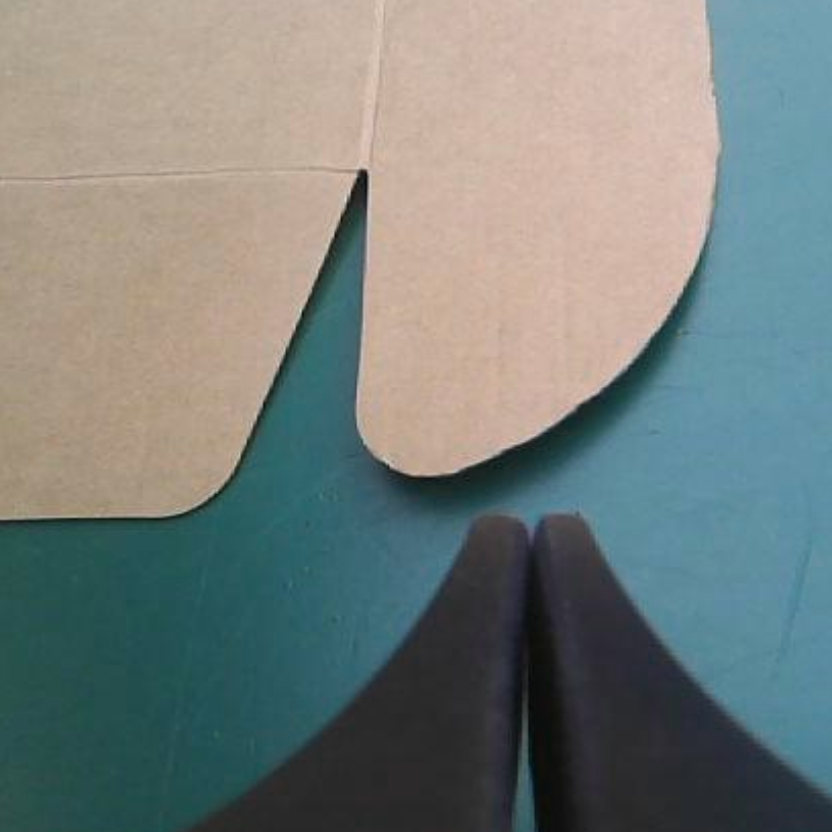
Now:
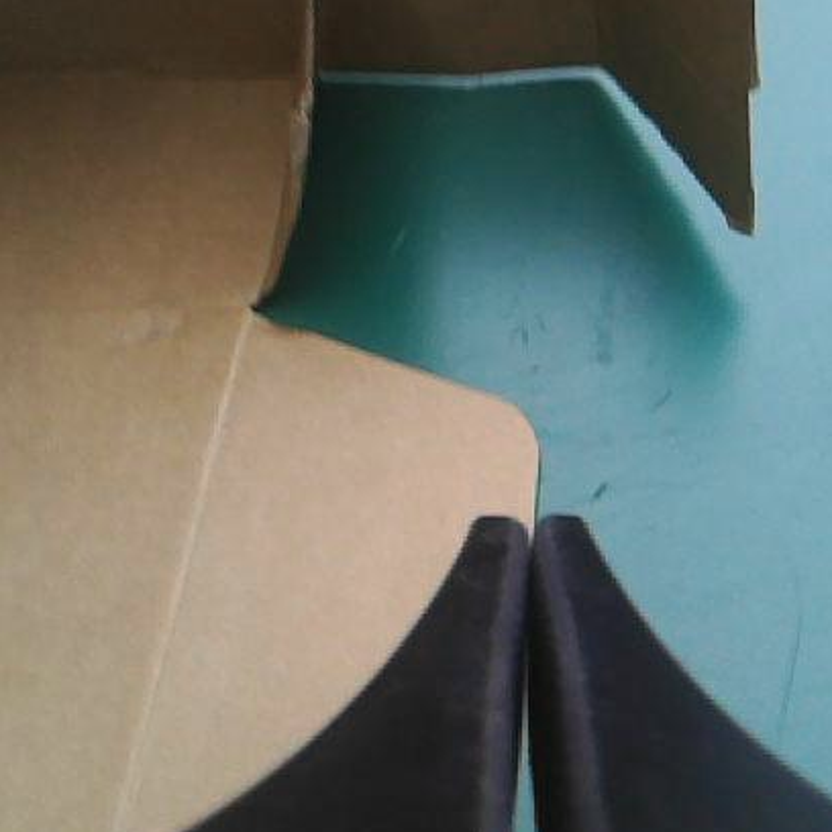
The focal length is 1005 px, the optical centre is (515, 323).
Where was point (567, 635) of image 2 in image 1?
on the gripper
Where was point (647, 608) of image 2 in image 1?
[645, 518]
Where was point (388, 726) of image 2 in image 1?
on the gripper
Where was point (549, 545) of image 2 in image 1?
on the gripper
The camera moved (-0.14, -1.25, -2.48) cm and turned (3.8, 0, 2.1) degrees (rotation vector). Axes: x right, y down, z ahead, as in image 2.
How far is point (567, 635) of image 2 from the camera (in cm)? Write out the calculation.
In image 1: it moves with the camera, so can't triangulate
Depth ≈ 9.1 cm
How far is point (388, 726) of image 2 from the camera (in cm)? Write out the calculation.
In image 1: it moves with the camera, so can't triangulate
Depth ≈ 7.5 cm
